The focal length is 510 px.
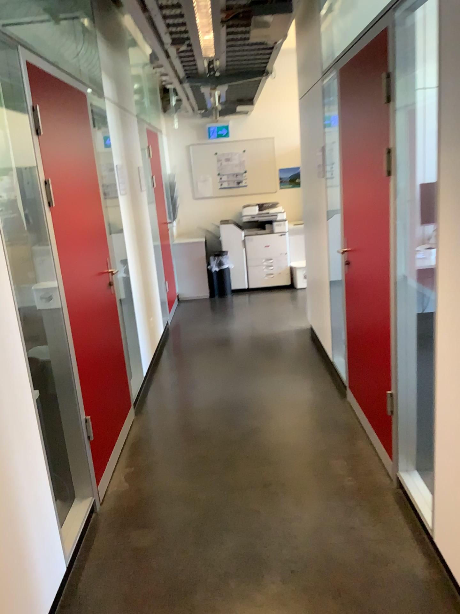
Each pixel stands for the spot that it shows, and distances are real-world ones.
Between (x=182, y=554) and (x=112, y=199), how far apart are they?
231 cm

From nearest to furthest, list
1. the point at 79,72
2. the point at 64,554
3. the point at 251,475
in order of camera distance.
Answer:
the point at 64,554 → the point at 251,475 → the point at 79,72

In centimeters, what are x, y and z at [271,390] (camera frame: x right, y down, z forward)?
(31, 67, 377)

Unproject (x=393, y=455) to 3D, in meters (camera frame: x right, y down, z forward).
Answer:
(0.81, 0.77, 2.51)

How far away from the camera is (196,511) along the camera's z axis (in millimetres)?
2488

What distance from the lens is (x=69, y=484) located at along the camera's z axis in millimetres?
2492

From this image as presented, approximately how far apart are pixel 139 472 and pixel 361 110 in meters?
2.26

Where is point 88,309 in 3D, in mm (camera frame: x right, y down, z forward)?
(-776, 51, 2816)

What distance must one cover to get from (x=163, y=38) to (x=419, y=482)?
8.45 feet

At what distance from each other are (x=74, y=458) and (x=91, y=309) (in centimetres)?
81

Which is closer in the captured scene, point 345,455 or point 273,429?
point 345,455

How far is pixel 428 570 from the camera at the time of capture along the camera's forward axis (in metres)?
2.00

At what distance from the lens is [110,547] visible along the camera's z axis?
2.30 meters

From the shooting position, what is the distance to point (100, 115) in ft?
11.9

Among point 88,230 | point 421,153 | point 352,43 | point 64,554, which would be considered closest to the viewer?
point 421,153

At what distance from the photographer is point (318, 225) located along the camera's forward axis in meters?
3.94

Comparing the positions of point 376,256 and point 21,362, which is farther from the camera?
point 376,256

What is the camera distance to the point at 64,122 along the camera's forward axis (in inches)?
101

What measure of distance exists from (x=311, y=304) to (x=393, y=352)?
227 centimetres

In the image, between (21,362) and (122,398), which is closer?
(21,362)

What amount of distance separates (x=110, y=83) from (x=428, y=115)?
104 inches

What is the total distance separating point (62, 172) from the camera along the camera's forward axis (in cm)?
250

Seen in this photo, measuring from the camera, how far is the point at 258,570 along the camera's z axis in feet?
6.82
